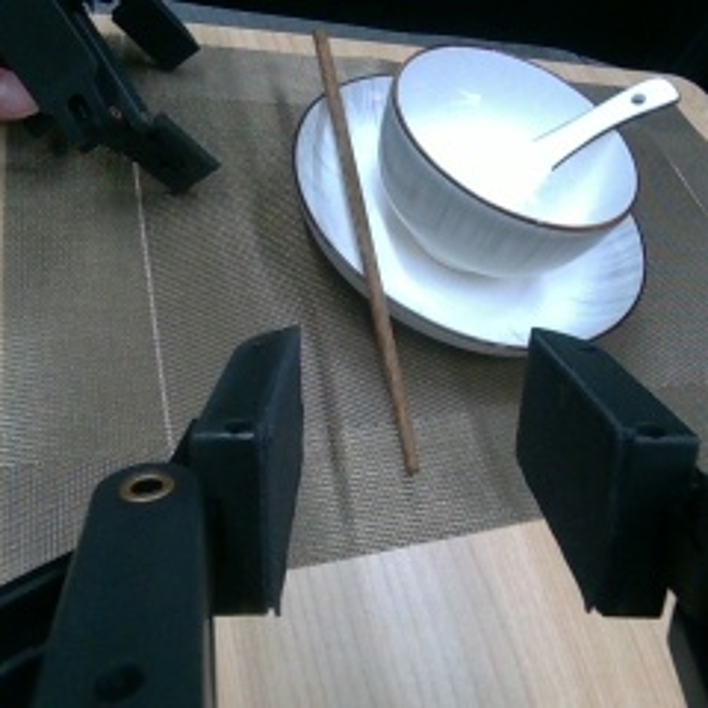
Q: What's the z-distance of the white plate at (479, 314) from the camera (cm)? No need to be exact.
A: Its depth is about 30 cm.
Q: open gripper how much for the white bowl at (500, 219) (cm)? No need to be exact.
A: 11 cm or so.
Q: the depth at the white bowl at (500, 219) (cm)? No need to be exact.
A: About 24 cm.
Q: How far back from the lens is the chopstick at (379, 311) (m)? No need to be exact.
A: About 0.25 m from the camera.
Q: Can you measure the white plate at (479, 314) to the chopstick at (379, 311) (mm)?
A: Approximately 71 mm.
